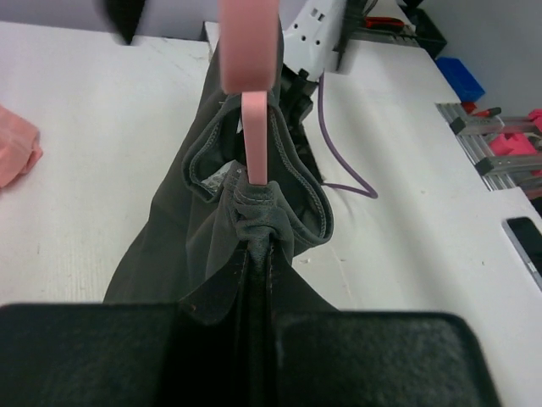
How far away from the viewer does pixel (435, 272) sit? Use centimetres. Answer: 52.5 cm
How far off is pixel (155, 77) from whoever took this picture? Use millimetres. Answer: 555 mm
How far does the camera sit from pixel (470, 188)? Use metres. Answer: 0.663 m
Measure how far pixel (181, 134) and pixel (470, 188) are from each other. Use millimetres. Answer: 566 mm
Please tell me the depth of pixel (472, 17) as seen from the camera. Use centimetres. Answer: 235.5 cm
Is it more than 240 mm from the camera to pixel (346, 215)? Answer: yes
